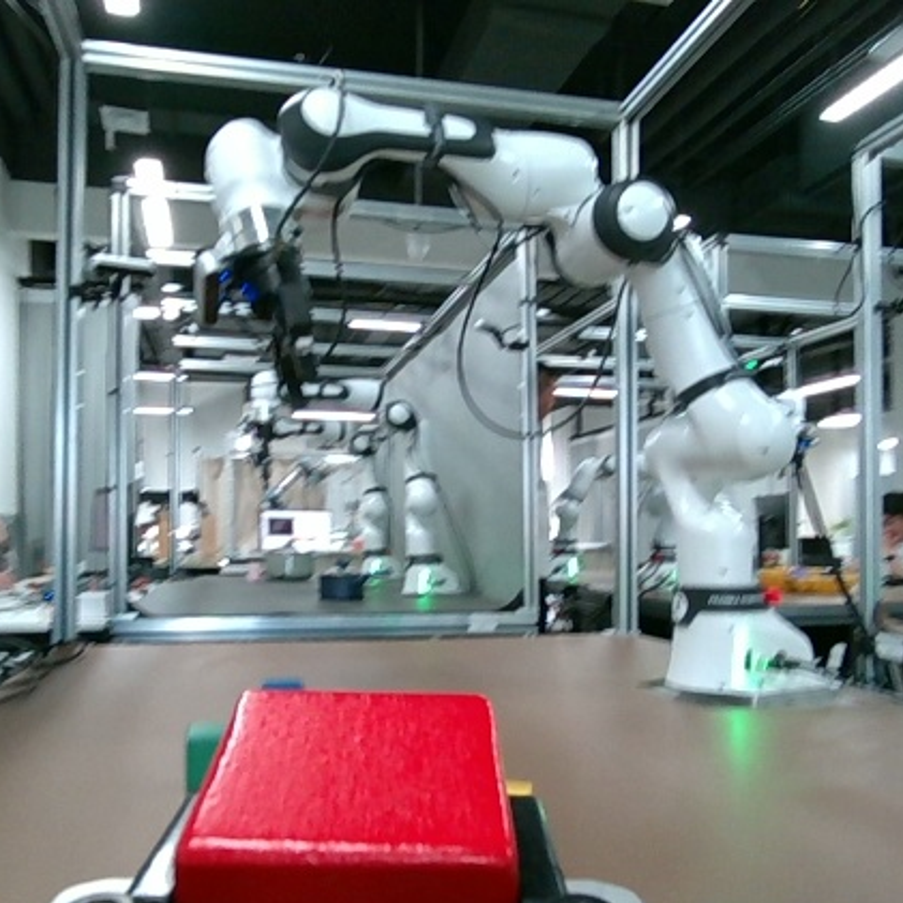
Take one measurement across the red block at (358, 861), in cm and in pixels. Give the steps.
Physical span ≈ 4.6 cm
Endpoints: (176, 861), (515, 861)
Span in pixels = 515 - 176 = 339 px
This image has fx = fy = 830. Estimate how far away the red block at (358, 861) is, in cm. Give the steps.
Depth = focal length · physical span / span in pixels = 830 · 4.6 / 339 = 11.3 cm
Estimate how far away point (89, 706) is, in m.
1.080
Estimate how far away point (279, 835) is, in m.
0.113
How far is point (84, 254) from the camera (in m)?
1.610
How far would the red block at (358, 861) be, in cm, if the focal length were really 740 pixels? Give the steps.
Depth = focal length · physical span / span in pixels = 740 · 4.6 / 339 = 10.0 cm
